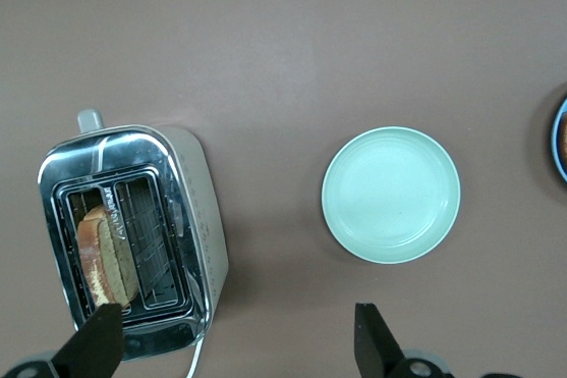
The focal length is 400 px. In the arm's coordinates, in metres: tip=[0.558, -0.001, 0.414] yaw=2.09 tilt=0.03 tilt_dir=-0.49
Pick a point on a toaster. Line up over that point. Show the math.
Toaster: pixel (147, 173)
Where the gripper would land: (266, 173)
Error right in the image ≈ -0.118 m
Error up in the image ≈ 0.027 m
Image right, in the arm's axes = (cos(yaw), sin(yaw)) = (cos(2.09), sin(2.09)) = (-0.496, 0.868)
Image up, in the arm's axes = (-sin(yaw), cos(yaw)) = (-0.868, -0.496)
Move = error right × image right + error up × image up = -0.118 × (-0.496, 0.868) + 0.027 × (-0.868, -0.496) = (0.035, -0.116) m
New position = tip + move = (0.558, -0.001) + (0.035, -0.116) = (0.593, -0.117) m
Distance to move = √(0.035² + (-0.116)²) = 0.121 m
Lined up to begin with (within 0.02 m)? 0.121 ≥ 0.02, so no
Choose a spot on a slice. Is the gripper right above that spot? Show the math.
Slice: pixel (106, 259)
Where the gripper would land: (266, 173)
Error right in the image ≈ -0.151 m
Error up in the image ≈ -0.052 m
Image right, in the arm's axes = (cos(yaw), sin(yaw)) = (cos(2.09), sin(2.09)) = (-0.496, 0.868)
Image up, in the arm's axes = (-sin(yaw), cos(yaw)) = (-0.868, -0.496)
Move = error right × image right + error up × image up = -0.151 × (-0.496, 0.868) + (-0.052) × (-0.868, -0.496) = (0.120, -0.105) m
New position = tip + move = (0.558, -0.001) + (0.120, -0.105) = (0.678, -0.106) m
Distance to move = √(0.120² + (-0.105)²) = 0.159 m
Lined up (within 0.02 m)? 0.159 ≥ 0.02, so no
